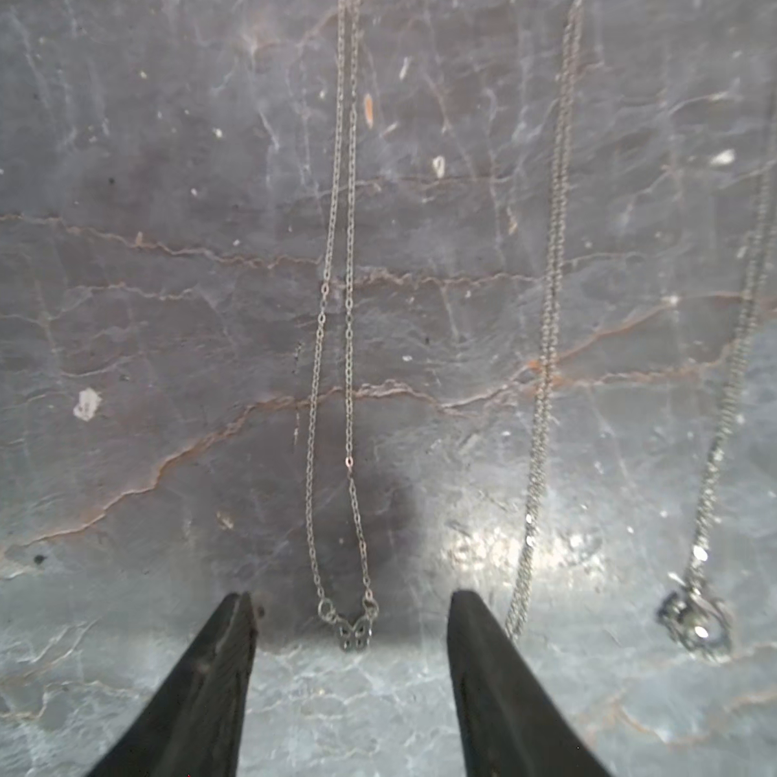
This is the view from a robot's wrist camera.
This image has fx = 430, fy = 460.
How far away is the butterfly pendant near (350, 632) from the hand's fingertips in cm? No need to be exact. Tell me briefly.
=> approx 3 cm
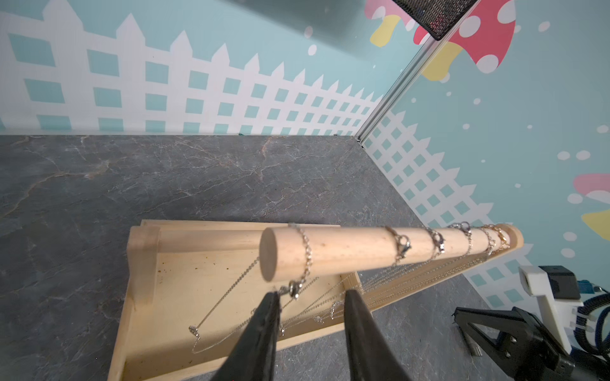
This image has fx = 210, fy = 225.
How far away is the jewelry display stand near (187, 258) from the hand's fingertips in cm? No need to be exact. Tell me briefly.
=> approx 24 cm
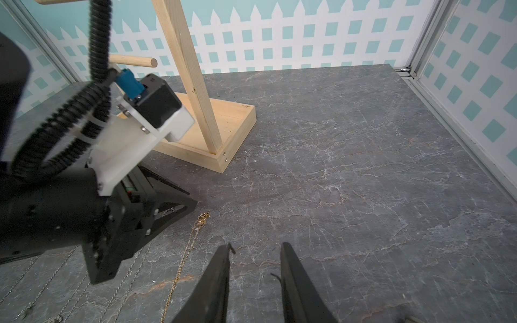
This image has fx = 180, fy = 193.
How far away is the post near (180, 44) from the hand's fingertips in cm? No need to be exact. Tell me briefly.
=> approx 21 cm
